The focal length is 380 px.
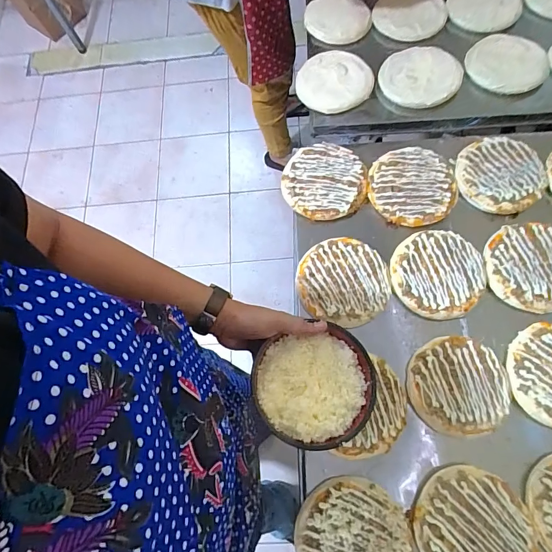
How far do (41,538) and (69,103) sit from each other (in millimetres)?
2338

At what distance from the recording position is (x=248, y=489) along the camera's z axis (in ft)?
1.62

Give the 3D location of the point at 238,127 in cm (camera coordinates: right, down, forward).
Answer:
(-17.0, -68.5, 176.3)

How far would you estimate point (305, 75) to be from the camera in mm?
793

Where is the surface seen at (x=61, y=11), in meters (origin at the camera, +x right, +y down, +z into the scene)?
(-1.124, -1.387, 2.007)

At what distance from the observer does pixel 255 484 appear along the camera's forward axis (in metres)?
0.51

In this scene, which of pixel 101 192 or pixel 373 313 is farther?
pixel 101 192

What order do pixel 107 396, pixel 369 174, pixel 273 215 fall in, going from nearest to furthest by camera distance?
1. pixel 107 396
2. pixel 369 174
3. pixel 273 215

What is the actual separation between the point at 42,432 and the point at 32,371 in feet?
0.09

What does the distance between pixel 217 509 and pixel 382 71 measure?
2.687 ft

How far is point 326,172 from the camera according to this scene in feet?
2.27

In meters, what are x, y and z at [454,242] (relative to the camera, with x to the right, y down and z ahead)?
(0.298, -0.056, 0.640)

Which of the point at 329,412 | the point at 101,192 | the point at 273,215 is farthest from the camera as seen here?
the point at 101,192

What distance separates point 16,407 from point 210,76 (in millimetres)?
2058

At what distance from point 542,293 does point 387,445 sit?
13.43 inches

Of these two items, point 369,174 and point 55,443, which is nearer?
point 55,443

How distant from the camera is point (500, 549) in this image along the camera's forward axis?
49.6 centimetres

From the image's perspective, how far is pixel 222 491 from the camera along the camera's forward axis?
12.12 inches

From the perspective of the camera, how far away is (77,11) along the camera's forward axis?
6.964ft

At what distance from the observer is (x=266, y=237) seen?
1.51m

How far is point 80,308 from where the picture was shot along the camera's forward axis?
0.21 metres

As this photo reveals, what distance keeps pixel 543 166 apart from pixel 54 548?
0.82m

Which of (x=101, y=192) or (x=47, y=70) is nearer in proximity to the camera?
(x=101, y=192)
